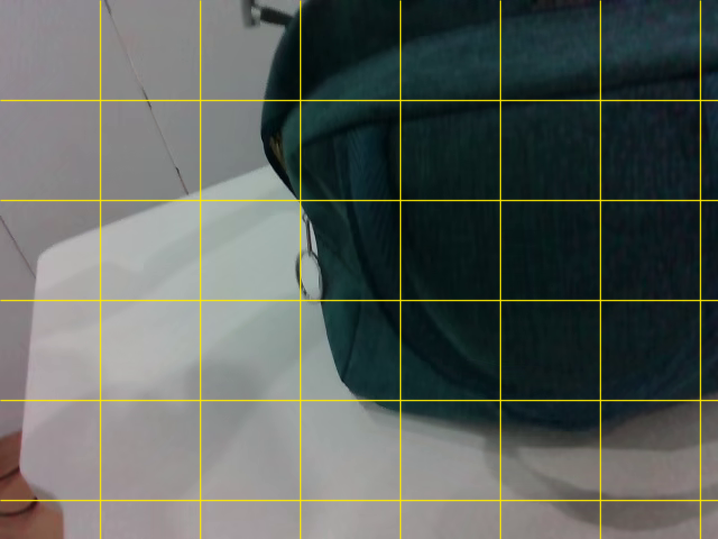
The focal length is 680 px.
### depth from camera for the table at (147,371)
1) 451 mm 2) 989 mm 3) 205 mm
1) 451 mm

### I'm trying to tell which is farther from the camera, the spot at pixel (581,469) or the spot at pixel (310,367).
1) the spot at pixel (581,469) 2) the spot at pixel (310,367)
2) the spot at pixel (310,367)

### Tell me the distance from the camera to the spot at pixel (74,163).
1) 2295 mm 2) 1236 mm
2) 1236 mm

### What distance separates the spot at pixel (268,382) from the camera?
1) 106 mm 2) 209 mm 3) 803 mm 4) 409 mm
4) 409 mm

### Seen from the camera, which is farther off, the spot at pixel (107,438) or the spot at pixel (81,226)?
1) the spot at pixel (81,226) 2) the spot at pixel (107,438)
1) the spot at pixel (81,226)

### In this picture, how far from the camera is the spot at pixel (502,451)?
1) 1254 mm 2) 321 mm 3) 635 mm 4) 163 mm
2) 321 mm

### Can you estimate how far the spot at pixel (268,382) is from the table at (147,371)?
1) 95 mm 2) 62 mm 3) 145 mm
1) 95 mm

